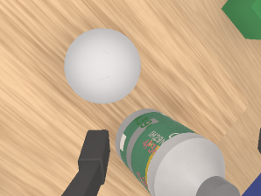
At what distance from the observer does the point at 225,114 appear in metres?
0.385

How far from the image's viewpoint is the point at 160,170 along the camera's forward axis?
249 millimetres

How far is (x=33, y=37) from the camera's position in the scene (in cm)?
28.8

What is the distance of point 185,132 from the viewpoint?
270 millimetres

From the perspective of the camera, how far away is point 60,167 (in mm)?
325

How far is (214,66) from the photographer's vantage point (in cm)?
36.4

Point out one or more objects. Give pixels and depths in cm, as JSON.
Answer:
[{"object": "ball", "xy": [102, 66], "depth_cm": 24.9}, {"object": "bottle", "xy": [177, 166], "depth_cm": 24.4}]
